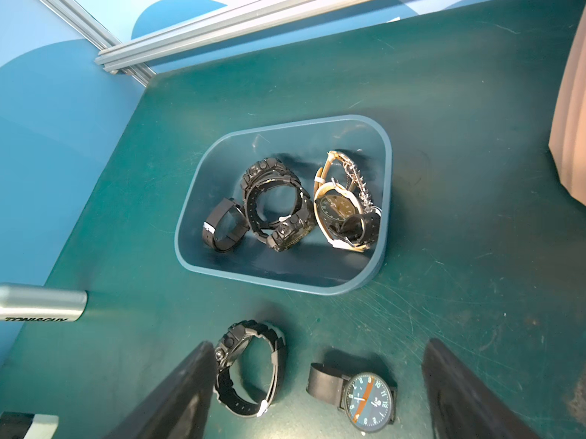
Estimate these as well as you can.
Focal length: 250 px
fingertips to the chunky black watch @ (362,395) under 22 cm? Answer yes or no.
=> yes
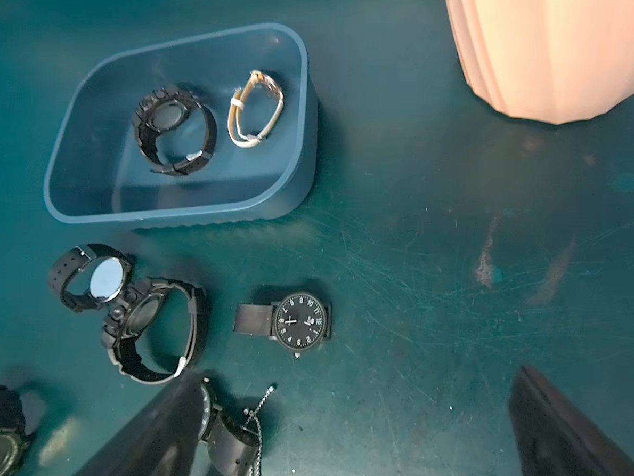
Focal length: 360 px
fingertips to the black-strap watch @ (171,104) under 40 cm? Answer yes or no.
=> yes
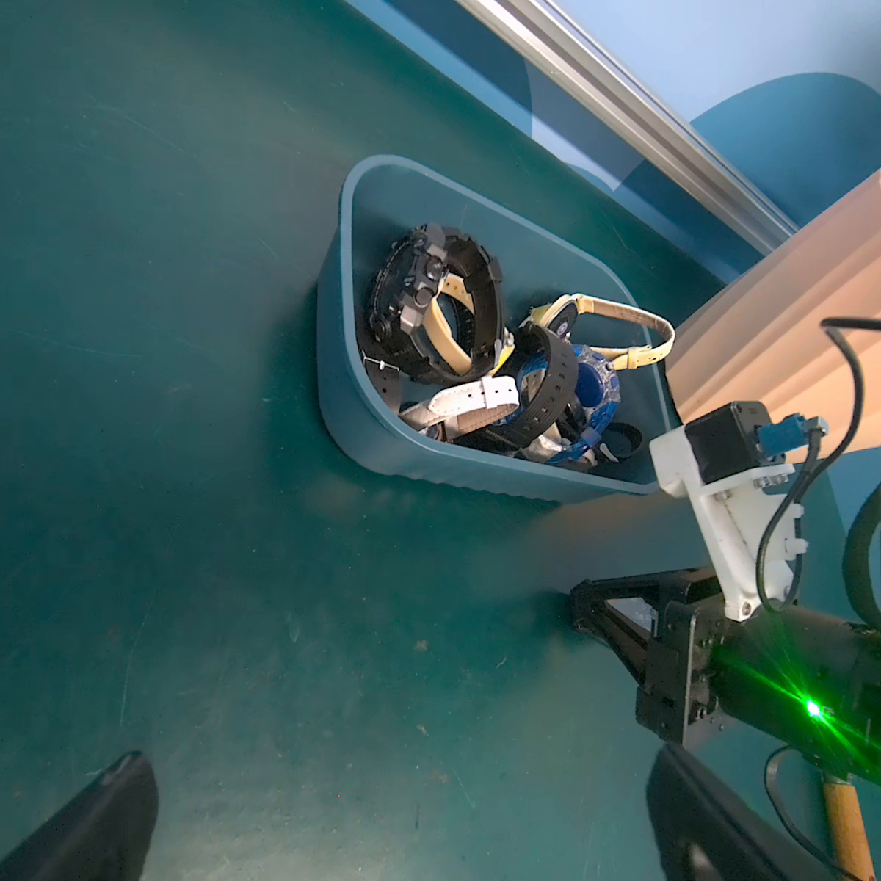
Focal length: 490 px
fingertips to the blue-grey storage box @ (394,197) under 15 cm? Answer yes or no.
=> no
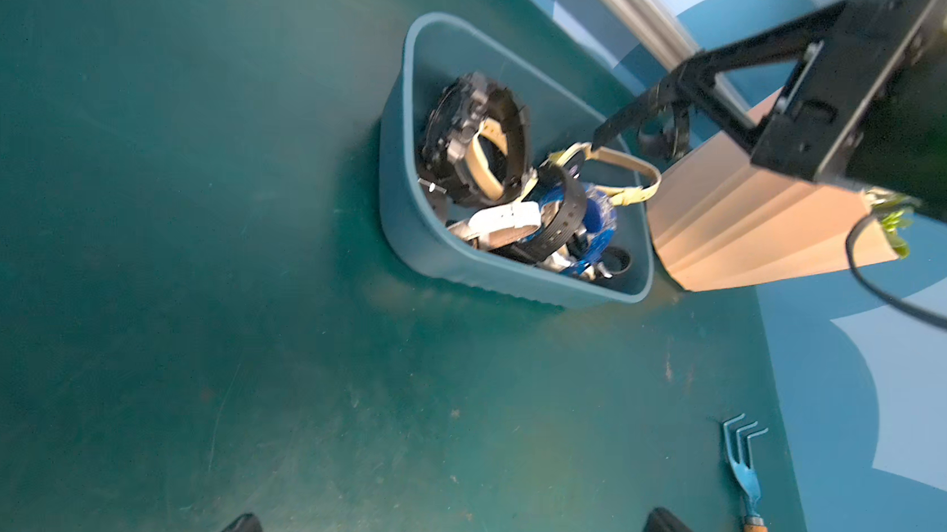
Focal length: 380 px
fingertips to the blue-grey storage box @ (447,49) under 40 cm? Answer yes or no.
=> yes
